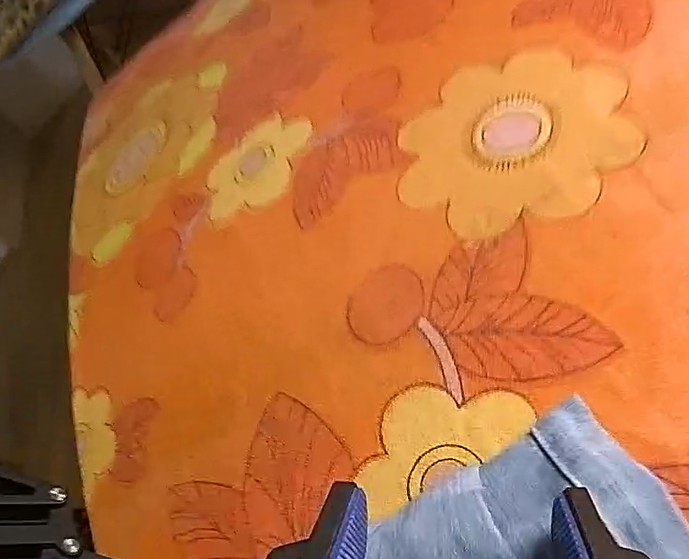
How far from the spot at x=292, y=68 is the spot at x=580, y=80?
[a] 0.391 metres
[b] 0.844 metres
[c] 0.181 metres
c
How far from the spot at x=607, y=350 is the spot at x=187, y=435?
[a] 0.064 metres
[b] 0.106 metres
[c] 0.039 metres
[d] 0.176 metres
d
How far from the spot at x=259, y=279 is the spot at x=628, y=344?
[a] 0.688 metres
[b] 0.161 metres
[c] 0.333 metres
[d] 0.078 metres
b
If I'm looking through this camera, how far away is the spot at x=259, y=279?
[a] 0.502 metres
[b] 0.133 metres
[c] 0.976 metres
[d] 0.258 metres
d
Depth-wise, which is further back, the spot at x=607, y=350 or the spot at x=187, y=435?
[a] the spot at x=187, y=435
[b] the spot at x=607, y=350
a
